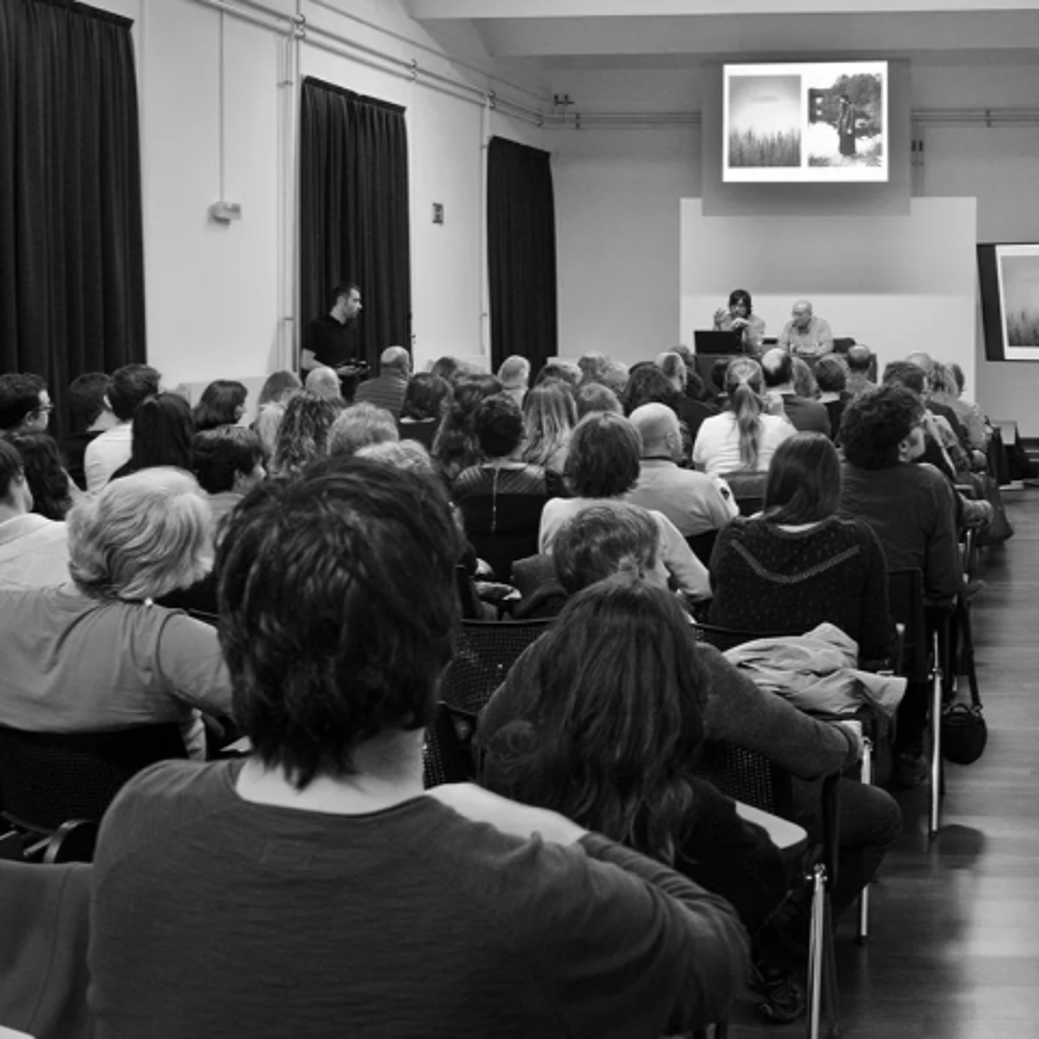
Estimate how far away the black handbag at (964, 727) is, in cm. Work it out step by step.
Edge pixels: (964, 701), (964, 765)
Actual size ≈ 19.1 cm
Size in the image = 765 − 701 = 64 px
Focal length ≈ 1730 px
Depth = focal length × actual size / size in the image = 1730 × 19.1 / 64 = 516.3 cm
